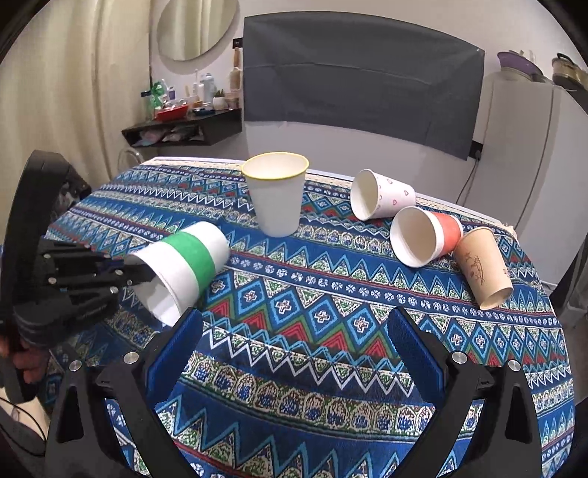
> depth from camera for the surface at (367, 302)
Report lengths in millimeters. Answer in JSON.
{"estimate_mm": 216}
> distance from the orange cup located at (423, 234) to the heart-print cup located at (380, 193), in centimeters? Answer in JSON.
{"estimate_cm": 8.5}
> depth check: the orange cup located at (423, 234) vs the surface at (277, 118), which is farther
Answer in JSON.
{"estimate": "surface at (277, 118)"}
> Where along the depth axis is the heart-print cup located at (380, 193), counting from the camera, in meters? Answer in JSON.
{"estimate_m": 0.292}
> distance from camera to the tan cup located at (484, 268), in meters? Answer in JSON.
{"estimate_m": 0.195}
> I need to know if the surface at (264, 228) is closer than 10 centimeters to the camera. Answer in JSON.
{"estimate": false}
